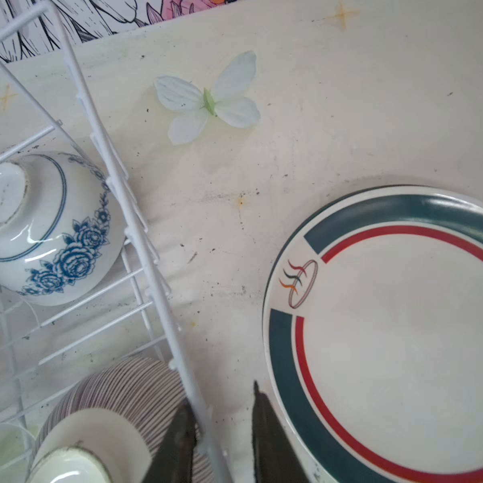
Where is the teal-and-red-rimmed plate at 431,335 left-right relative to the gripper fingers, and how far?
right 14.0 centimeters
Robot: what's my move to the upturned blue floral bowl at 44,226 in my own frame, on all axes?
left 10.9 centimeters, up 2.7 centimeters, forward 9.8 centimeters
How far does the hand have to reach forward to get level with the teal-and-red-rimmed plate at 431,335?
7.5 centimeters
